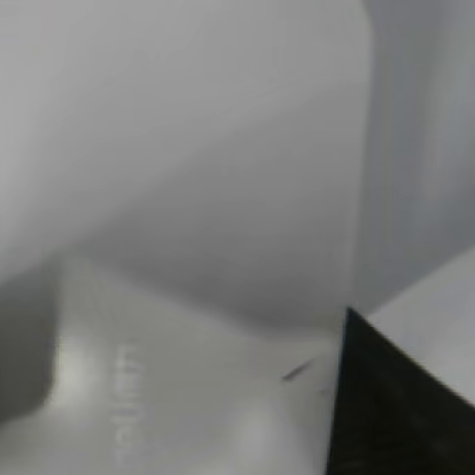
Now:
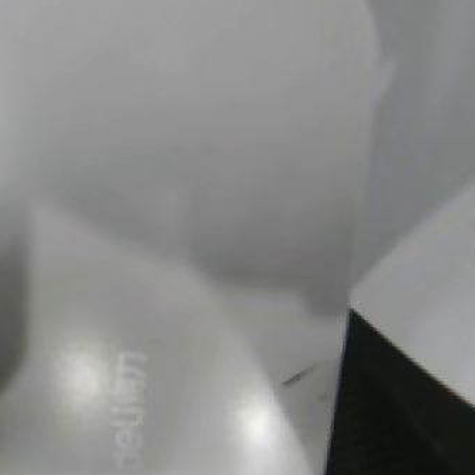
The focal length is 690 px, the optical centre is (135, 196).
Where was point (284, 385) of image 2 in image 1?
moved
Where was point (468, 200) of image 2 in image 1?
out of view
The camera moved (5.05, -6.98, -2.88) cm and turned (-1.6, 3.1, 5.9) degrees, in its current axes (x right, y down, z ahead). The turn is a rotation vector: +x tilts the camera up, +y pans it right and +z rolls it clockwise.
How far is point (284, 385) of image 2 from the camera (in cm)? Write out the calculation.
In image 1: it moved, so can't triangulate
Estimated depth ~ 9.8 cm
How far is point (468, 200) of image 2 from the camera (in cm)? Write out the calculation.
In image 1: out of view, so can't triangulate
Estimated depth ~ 11.7 cm
